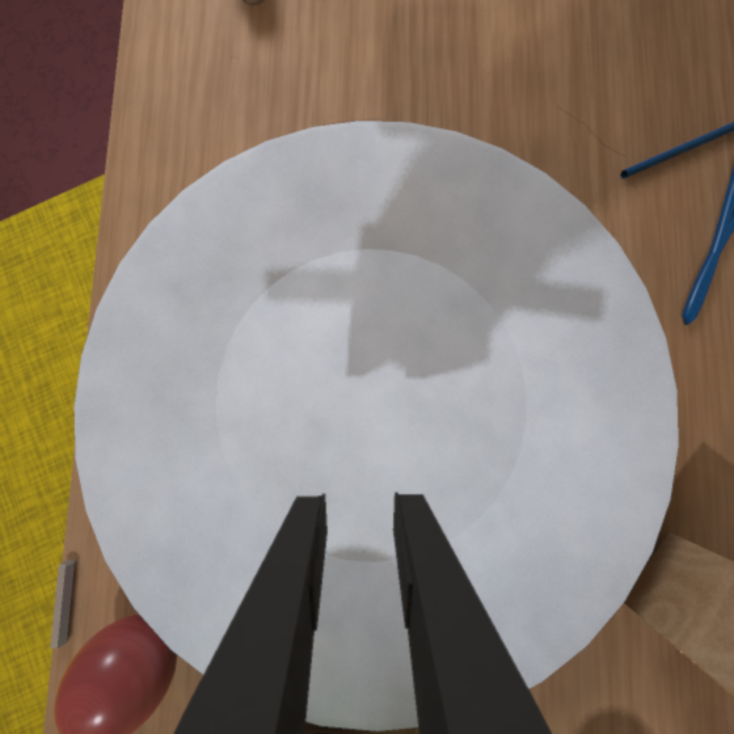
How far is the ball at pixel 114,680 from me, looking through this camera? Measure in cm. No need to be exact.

approximately 12 centimeters

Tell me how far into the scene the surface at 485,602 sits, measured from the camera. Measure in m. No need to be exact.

approximately 0.14 meters

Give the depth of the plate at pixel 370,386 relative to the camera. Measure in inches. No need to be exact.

approximately 6 inches

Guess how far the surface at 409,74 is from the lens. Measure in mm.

approximately 175 millimeters

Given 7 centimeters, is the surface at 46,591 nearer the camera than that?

no

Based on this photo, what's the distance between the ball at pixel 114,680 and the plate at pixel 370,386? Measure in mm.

approximately 148 millimeters

